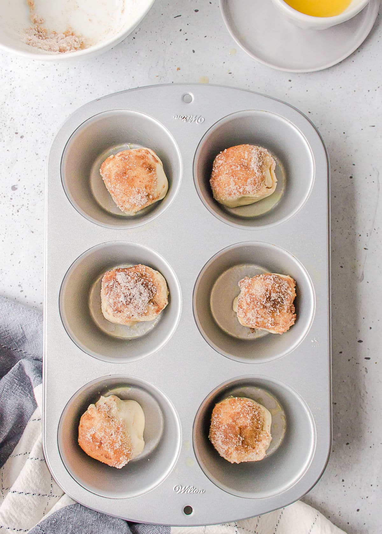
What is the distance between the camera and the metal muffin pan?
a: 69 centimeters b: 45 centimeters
b
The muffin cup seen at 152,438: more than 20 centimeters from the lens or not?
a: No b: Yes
b
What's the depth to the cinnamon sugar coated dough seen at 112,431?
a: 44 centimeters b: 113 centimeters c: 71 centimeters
a
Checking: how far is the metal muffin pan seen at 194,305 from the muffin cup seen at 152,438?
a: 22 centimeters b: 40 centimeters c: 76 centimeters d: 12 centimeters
d
